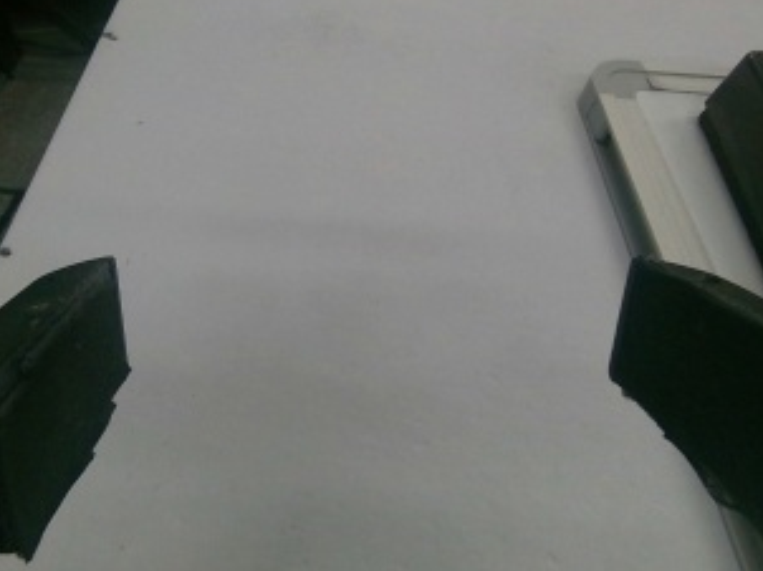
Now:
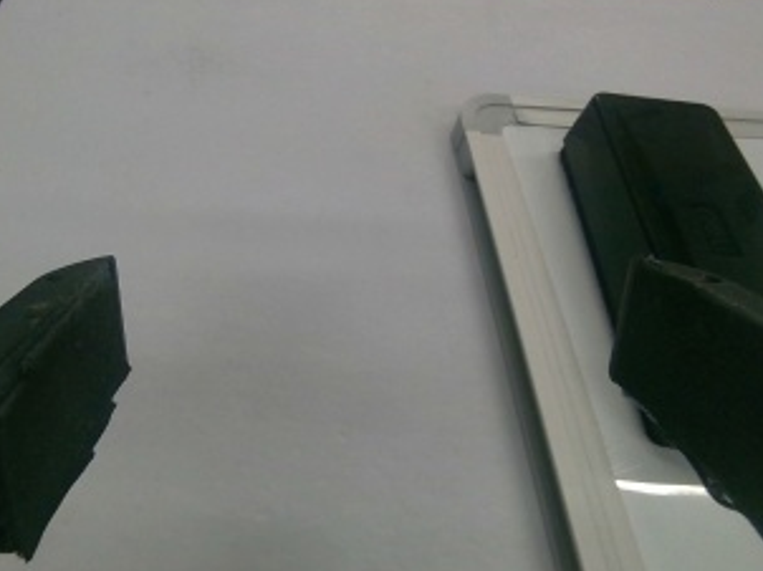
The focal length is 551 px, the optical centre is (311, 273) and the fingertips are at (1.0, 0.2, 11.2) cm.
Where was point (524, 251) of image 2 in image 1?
[669, 209]
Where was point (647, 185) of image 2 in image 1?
out of view
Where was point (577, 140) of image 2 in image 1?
[722, 101]
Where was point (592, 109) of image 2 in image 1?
[745, 67]
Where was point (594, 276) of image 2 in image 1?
[747, 237]
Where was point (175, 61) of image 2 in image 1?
[299, 30]
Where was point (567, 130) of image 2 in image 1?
[708, 93]
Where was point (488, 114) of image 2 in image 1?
[621, 79]
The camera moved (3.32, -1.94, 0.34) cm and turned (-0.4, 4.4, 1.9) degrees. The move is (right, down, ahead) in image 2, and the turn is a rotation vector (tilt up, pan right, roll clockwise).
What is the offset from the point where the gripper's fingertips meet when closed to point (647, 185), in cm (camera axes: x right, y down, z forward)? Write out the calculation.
In image 1: out of view, so can't triangulate
Estimated depth ≈ 17.8 cm
Right of the camera ≈ 11.0 cm
Down from the camera ≈ -2.9 cm
Offset = (right, down, depth) − fingertips = (11.0, -2.9, 17.8) − (1.0, 0.2, 11.2) = (10.0, -3.1, 6.6) cm
Between the fingers? no
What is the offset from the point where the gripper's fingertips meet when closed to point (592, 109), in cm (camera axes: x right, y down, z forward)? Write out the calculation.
In image 1: (745, 67)
Lens distortion: small
Without the rotation = (745, 67) rotated by (0.4, -4.4, -1.9) degrees = (675, 61)
Disparity in x = 675 − 592 = 83 px
Pixels from centre = 675 − 311 = 364 px
Depth = (focal length × move right − pixels from centre × move ahead) / disparity = (551 × 3.32 − 364 × 0.34) / 83 = (1829.32 − 123.76) / 83 = 1705.56 / 83 = 20.5 cm
Right of the camera = (x − centre x) × depth / focal length = (592 − 311) × 20.5 / 551 = 10.5 cm
Down from the camera = (y − centre y) × depth / focal length = (109 − 273) × 20.5 / 551 = -6.1 cm
Offset = (right, down, depth) − fingertips = (10.5, -6.1, 20.5) − (1.0, 0.2, 11.2) = (9.5, -6.3, 9.3) cm
Between the fingers? no
